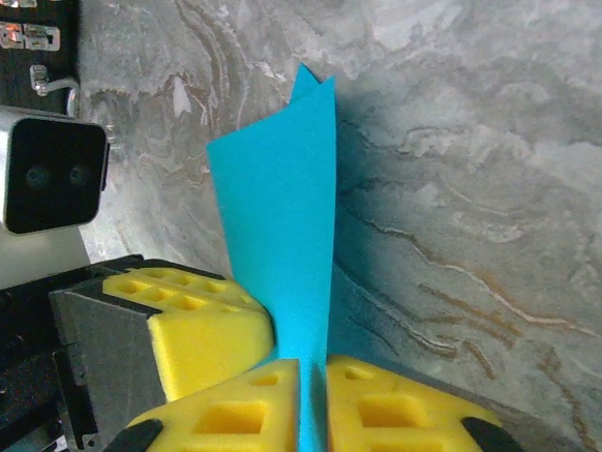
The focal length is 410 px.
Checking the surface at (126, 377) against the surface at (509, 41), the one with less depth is the surface at (509, 41).
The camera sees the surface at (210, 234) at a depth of 7.3 inches.
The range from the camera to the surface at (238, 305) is 5.6 inches.
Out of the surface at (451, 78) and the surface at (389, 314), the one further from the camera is the surface at (389, 314).
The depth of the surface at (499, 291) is 2.9 inches.
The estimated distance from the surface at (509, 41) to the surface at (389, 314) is 2.5 inches.
